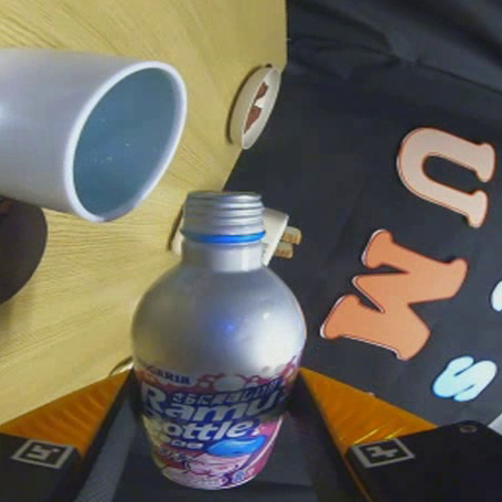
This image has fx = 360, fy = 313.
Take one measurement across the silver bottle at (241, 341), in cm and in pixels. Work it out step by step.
Actual size: about 6.0 cm
Edge pixels: (132, 341), (305, 341)
Apparent size = 305 - 132 = 173 px
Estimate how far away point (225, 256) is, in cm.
11.3
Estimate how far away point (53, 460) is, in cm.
6.5
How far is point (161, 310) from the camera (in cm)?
11.3
